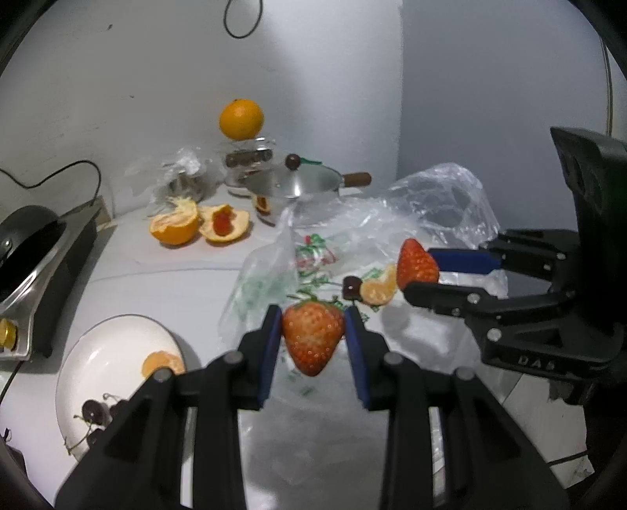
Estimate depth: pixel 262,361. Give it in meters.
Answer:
0.078
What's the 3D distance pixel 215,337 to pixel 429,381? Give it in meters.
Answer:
0.220
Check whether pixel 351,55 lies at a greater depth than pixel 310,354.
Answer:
yes
